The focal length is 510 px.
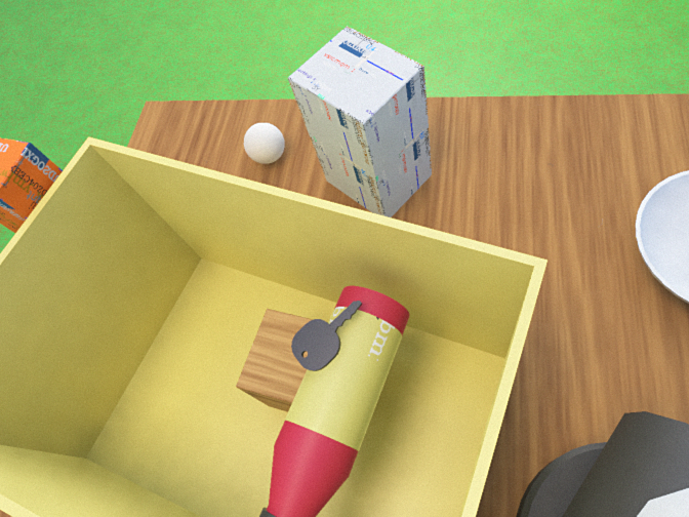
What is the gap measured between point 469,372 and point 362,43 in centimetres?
26.8

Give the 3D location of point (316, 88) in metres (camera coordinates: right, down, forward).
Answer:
(-0.021, -0.125, 0.379)

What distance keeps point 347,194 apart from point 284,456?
27.4cm

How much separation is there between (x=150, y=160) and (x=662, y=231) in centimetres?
39.9

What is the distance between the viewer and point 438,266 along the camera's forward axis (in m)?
0.294

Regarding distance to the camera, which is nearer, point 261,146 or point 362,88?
point 362,88

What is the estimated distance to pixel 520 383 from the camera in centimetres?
38.6

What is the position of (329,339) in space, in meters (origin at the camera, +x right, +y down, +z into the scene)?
(-0.009, 0.047, 0.300)

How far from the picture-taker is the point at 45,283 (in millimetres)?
345

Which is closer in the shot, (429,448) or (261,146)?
(429,448)

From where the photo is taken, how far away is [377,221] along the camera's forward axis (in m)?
0.277

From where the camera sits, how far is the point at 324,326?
11.97 inches

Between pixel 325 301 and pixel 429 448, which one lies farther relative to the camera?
pixel 325 301

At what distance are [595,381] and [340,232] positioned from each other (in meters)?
0.231

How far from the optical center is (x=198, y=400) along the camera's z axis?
0.428 meters

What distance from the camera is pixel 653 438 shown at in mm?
244

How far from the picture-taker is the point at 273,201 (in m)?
0.307

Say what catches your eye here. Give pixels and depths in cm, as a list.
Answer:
- key [320,340]: 30.2 cm
- ball [264,143]: 50.0 cm
- box [366,119]: 35.7 cm
